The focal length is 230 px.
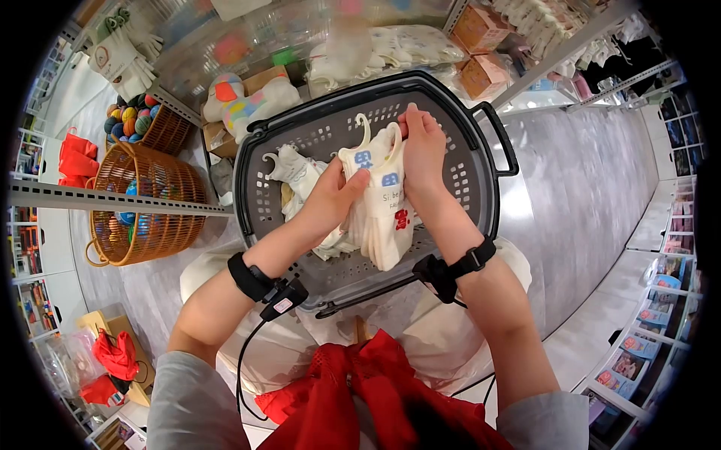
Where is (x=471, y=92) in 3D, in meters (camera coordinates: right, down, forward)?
(0.394, -0.451, 0.669)

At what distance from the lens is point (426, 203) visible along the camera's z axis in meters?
0.25

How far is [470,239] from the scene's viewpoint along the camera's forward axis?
245mm

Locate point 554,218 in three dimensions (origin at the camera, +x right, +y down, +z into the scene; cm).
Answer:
(92.6, -0.3, 81.8)

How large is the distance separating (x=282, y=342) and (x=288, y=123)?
0.39m

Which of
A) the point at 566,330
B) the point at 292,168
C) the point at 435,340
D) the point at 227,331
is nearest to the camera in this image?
the point at 227,331

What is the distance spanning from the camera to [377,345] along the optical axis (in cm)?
37.7

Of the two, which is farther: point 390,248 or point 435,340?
point 435,340

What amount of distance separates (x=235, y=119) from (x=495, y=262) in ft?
1.78

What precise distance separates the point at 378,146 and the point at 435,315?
28.8 centimetres

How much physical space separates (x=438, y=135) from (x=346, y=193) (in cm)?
13.0

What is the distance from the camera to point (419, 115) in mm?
255

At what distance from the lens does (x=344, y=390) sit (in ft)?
0.86

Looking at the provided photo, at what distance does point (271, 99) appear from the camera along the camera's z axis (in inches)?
16.82

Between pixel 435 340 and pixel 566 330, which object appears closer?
pixel 435 340

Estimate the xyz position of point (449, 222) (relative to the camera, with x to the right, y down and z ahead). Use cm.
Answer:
(9.9, 0.5, 24.7)

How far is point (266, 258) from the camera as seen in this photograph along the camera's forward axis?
0.24 metres

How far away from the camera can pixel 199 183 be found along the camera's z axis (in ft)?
1.74

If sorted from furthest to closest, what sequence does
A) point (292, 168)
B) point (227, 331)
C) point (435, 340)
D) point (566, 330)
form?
point (566, 330) > point (292, 168) > point (435, 340) > point (227, 331)

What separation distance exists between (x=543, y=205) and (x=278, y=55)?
1.20 m

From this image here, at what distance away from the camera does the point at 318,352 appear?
13.43 inches

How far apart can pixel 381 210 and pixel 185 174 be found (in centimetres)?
55.5
